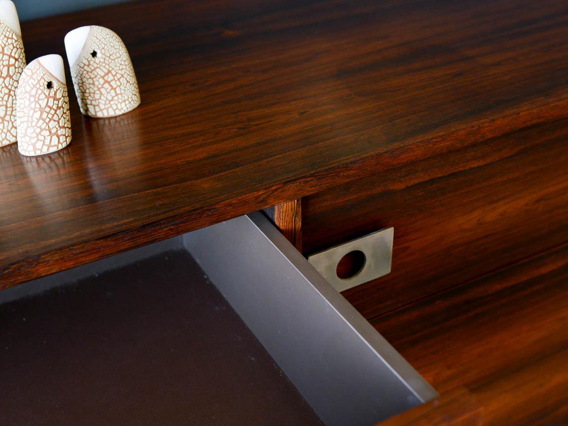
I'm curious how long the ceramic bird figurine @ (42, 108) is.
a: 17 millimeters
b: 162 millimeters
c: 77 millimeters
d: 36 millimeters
c: 77 millimeters
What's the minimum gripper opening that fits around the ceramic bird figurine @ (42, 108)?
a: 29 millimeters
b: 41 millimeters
b: 41 millimeters
